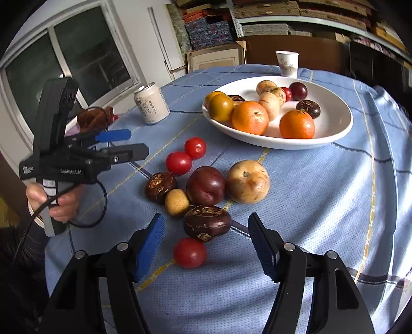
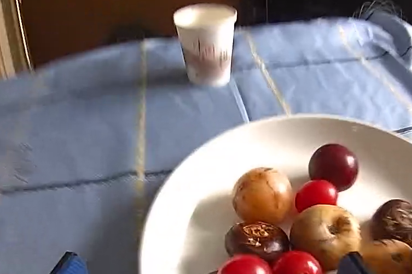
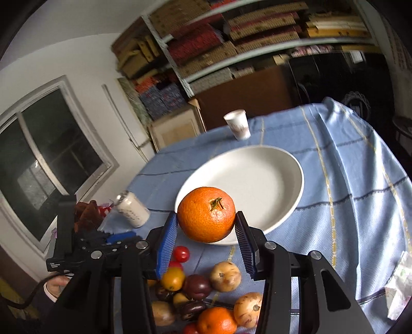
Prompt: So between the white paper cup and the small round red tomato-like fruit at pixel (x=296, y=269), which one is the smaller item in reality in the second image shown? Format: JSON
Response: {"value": "small round red tomato-like fruit"}

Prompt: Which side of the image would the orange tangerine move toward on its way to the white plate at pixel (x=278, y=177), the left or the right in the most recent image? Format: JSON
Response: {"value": "right"}

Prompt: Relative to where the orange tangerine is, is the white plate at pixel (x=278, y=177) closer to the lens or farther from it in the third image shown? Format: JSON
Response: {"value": "farther"}

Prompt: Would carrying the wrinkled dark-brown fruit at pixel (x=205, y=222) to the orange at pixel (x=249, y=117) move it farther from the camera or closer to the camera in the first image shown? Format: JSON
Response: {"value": "farther"}

